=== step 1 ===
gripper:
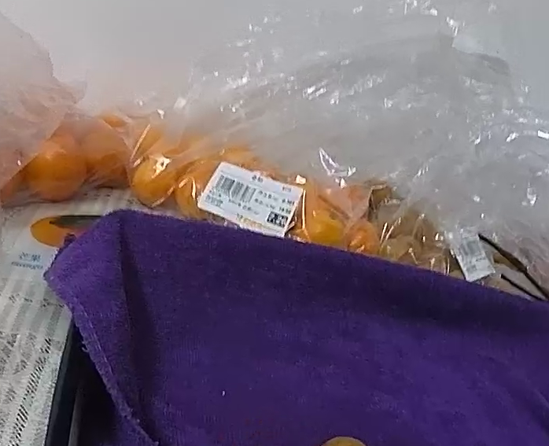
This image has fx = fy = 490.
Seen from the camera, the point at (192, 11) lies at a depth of 14 inches.
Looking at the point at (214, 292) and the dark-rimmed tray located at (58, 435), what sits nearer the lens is the dark-rimmed tray located at (58, 435).
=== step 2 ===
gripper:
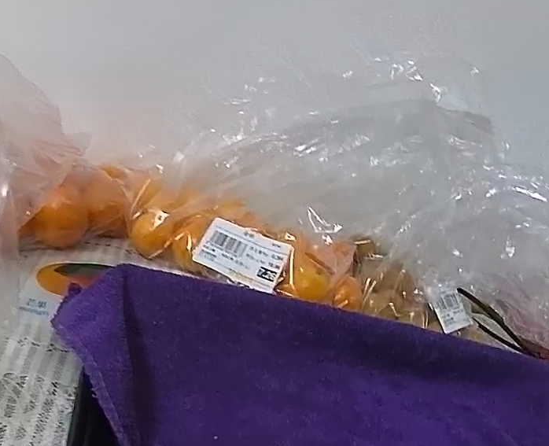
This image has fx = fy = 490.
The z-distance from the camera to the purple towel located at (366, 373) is 10 inches.
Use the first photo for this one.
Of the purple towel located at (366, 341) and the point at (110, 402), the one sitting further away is the purple towel located at (366, 341).
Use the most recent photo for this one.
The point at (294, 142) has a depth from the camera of 15 inches.
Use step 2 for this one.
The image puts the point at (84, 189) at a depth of 13 inches.
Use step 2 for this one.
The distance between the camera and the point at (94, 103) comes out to 15 inches.
